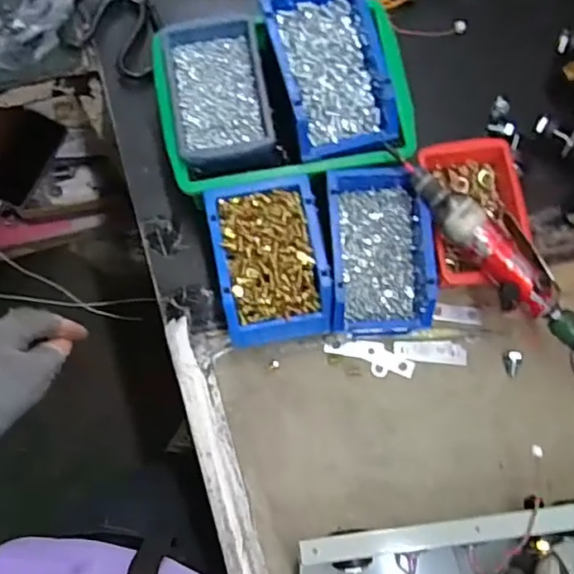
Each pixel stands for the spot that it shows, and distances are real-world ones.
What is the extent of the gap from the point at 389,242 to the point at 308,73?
0.18m

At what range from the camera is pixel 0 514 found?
1262mm

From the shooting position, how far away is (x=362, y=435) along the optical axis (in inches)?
24.07

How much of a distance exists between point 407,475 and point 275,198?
310 mm

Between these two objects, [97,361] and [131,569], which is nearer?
[131,569]

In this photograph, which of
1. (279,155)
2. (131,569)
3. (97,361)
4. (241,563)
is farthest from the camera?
(97,361)

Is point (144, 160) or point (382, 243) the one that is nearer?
point (382, 243)

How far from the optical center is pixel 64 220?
1.05m

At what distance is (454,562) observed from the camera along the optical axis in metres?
0.56

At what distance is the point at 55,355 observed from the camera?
511 mm

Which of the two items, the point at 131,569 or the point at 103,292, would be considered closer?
the point at 131,569

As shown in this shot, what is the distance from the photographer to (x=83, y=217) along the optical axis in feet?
3.48

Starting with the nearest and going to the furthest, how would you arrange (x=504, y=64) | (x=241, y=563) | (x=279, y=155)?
(x=241, y=563)
(x=279, y=155)
(x=504, y=64)

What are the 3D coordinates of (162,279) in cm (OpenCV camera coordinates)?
(-13.4, -0.6, 64.9)

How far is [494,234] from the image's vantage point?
578 millimetres

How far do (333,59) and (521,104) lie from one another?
0.767 feet

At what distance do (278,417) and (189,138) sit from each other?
29.7 centimetres

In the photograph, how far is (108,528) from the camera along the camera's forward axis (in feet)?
1.76

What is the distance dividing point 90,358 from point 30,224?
0.32 metres

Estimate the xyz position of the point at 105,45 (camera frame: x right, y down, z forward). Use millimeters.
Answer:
(-203, -267, 708)

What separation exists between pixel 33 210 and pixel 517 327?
780 millimetres

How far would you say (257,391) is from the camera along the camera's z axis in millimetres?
624

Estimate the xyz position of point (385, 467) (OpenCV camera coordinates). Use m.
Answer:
(0.102, 0.187, 0.599)
